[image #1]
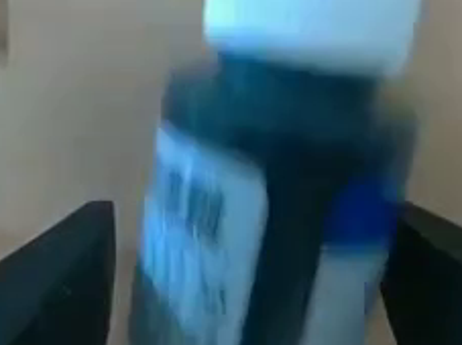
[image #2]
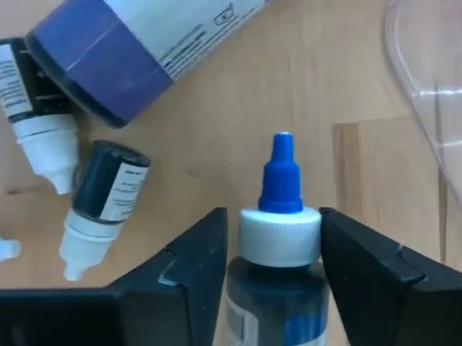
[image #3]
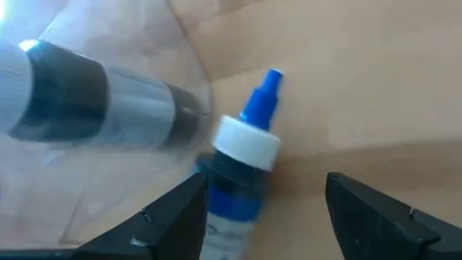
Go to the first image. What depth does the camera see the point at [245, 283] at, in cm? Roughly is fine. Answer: 8
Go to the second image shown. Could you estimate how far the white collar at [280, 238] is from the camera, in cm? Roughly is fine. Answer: 9
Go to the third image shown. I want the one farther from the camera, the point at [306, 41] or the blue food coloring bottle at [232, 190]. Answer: point at [306, 41]
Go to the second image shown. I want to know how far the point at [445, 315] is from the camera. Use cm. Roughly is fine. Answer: 5
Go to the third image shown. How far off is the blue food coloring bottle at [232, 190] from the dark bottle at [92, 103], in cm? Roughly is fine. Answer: 6
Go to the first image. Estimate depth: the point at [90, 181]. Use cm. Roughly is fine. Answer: 12
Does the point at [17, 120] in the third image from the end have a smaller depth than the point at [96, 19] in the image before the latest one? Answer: no
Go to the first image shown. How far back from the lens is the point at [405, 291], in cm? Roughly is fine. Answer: 10
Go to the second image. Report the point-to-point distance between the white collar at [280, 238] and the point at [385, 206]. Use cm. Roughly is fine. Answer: 6
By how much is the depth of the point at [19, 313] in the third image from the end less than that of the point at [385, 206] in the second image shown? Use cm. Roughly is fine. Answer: 5
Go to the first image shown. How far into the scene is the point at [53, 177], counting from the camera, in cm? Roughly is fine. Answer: 12
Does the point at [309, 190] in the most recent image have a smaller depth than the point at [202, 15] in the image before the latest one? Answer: no
